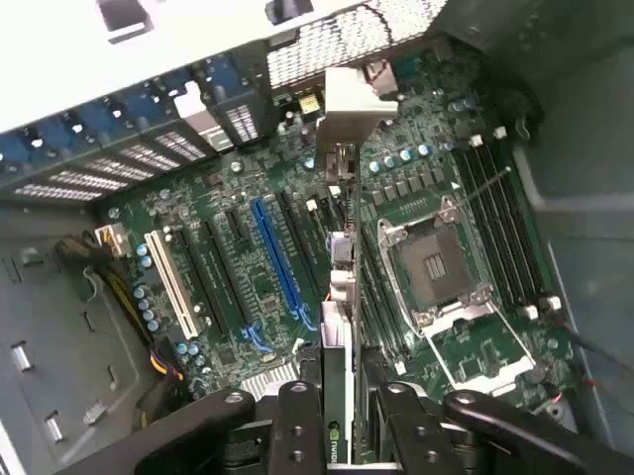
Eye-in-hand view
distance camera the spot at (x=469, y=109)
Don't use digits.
Thirty-one centimetres.
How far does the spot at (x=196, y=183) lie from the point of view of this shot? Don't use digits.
Thirty centimetres.
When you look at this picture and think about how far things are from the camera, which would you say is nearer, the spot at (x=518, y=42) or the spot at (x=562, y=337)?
The spot at (x=518, y=42).
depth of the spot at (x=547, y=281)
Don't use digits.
Thirty-two centimetres.
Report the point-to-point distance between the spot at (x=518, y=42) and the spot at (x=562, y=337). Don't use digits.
Twenty-four centimetres.
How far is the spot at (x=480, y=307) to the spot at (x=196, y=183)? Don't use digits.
Twenty-four centimetres.
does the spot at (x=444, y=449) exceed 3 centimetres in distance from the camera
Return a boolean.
True
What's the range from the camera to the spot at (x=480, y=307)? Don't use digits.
Thirty-one centimetres.
